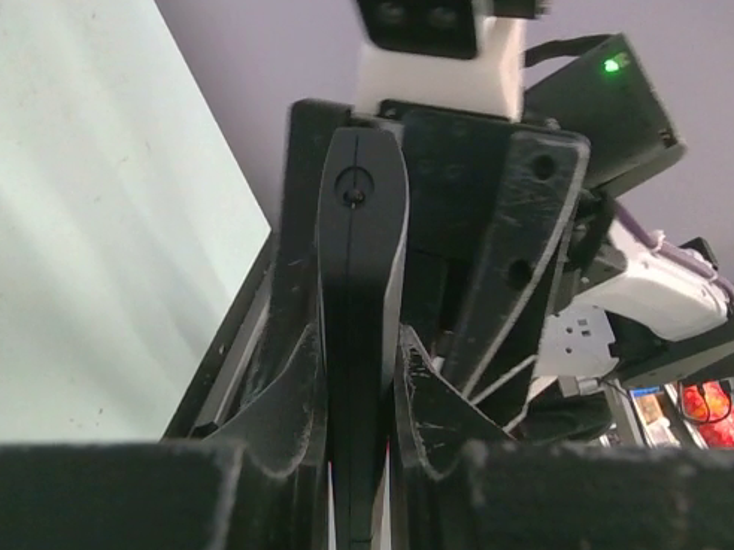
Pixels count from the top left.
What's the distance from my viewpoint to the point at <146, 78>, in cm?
approx. 55.0 centimeters
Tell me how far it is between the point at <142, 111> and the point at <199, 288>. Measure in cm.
approx. 17.2 centimeters
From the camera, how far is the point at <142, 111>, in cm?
approx. 52.9 centimeters
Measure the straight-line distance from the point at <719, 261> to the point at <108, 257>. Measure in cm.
approx. 75.9 centimeters
